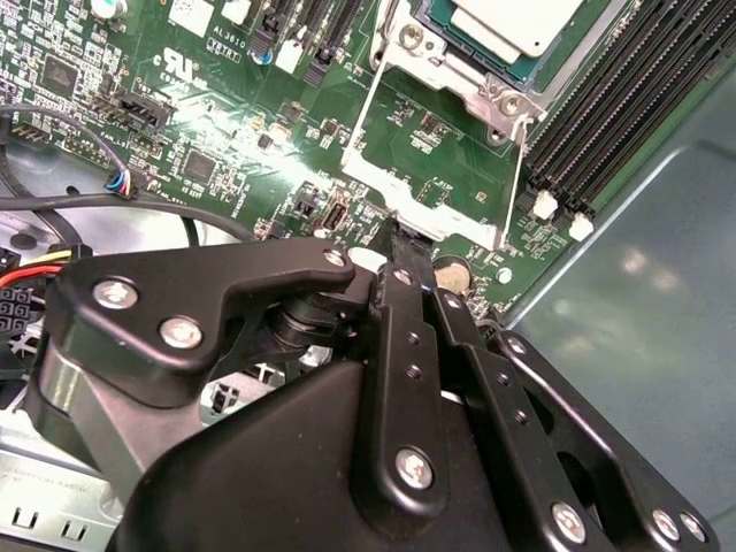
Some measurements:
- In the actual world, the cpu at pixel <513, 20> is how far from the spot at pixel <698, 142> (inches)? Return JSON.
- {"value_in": 3.5}
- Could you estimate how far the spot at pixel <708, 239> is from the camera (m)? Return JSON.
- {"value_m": 0.155}
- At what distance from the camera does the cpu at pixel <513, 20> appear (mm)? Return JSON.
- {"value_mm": 156}
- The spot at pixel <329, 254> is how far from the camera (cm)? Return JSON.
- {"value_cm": 12.2}
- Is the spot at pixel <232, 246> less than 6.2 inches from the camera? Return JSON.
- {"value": true}
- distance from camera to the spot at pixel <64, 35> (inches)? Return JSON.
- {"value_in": 6.4}
